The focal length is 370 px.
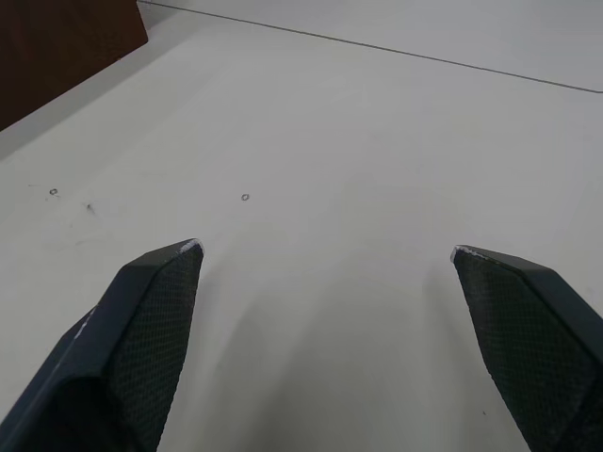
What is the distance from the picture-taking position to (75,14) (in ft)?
0.643

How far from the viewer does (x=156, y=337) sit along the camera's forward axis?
0.232ft

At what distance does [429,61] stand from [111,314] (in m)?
0.209

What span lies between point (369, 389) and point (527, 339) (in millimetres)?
44

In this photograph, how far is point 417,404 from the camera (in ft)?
0.309

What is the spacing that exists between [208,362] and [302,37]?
0.209 metres

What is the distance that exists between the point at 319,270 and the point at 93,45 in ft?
0.641

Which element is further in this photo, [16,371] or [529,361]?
[16,371]

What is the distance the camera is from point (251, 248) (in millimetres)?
130

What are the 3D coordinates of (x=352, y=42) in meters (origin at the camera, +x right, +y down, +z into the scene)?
(0.034, -0.115, 0.225)

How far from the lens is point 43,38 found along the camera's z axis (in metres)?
0.186

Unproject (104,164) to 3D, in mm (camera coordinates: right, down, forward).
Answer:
(-87, -29, 163)

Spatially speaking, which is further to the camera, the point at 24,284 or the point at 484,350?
the point at 24,284

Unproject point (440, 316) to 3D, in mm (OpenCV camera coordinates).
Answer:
(43, 26, 109)

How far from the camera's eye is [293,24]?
247 millimetres

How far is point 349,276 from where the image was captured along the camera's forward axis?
0.399 feet

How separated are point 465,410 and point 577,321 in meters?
0.042

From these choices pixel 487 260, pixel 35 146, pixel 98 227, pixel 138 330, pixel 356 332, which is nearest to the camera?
pixel 138 330

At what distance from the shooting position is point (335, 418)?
9.5cm

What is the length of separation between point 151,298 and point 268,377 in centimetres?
4.8

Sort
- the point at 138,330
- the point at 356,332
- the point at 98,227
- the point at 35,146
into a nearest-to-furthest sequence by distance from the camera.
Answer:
the point at 138,330, the point at 356,332, the point at 98,227, the point at 35,146

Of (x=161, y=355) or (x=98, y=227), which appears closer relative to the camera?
(x=161, y=355)

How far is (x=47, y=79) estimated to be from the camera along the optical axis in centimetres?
19.5
